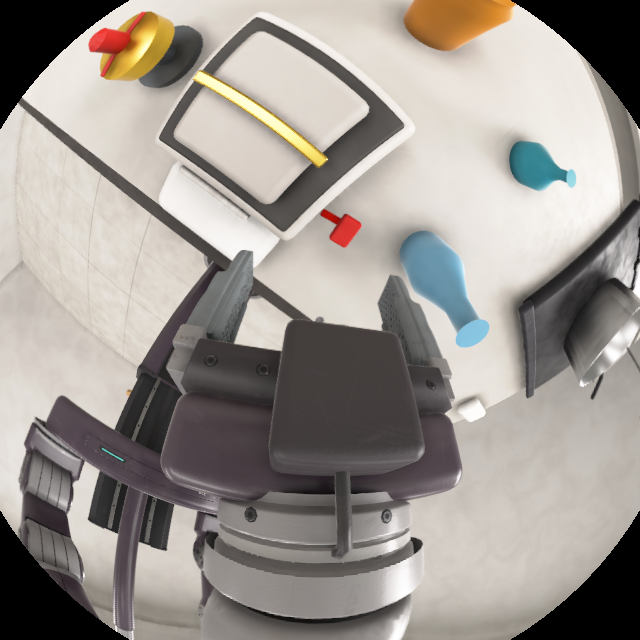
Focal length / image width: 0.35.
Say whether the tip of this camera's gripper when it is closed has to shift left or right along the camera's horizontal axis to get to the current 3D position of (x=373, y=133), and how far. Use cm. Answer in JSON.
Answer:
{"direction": "right", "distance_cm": 3.9}

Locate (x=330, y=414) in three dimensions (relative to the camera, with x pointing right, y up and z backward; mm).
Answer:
(2, -18, -40)

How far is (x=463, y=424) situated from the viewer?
232.5 centimetres

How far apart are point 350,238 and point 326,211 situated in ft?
0.12

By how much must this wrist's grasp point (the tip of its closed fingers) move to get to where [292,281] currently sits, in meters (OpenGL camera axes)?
(-0.042, 0.028, -0.178)

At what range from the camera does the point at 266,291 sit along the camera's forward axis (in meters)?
0.35

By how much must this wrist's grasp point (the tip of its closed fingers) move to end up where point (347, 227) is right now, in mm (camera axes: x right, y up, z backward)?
(27, 61, -51)

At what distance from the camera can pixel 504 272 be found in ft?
0.94

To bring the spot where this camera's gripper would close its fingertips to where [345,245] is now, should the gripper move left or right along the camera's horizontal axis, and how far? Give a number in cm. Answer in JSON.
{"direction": "right", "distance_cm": 2.6}

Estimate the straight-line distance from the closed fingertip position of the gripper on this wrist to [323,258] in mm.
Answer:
160

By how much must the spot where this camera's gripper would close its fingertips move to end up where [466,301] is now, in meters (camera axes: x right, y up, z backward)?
(0.139, -0.012, -0.026)

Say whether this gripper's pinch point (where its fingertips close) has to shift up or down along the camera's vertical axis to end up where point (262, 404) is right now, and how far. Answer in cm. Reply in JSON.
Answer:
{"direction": "down", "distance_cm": 5.5}

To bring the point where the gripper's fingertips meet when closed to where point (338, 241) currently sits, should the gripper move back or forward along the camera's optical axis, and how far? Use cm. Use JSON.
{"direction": "forward", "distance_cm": 6.2}

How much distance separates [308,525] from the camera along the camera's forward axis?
0.03 meters

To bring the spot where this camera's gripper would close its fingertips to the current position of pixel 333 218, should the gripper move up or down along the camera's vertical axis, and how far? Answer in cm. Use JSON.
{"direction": "up", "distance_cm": 7.1}

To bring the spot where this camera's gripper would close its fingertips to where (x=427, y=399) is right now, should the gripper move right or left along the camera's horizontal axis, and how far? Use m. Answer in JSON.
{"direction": "right", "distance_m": 0.038}

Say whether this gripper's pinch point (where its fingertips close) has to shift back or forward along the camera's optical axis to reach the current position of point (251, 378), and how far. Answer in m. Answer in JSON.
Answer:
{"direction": "back", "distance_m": 0.090}

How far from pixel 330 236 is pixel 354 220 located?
0.097 ft

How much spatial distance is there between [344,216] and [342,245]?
31 mm

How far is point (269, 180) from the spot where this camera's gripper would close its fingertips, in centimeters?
8.1
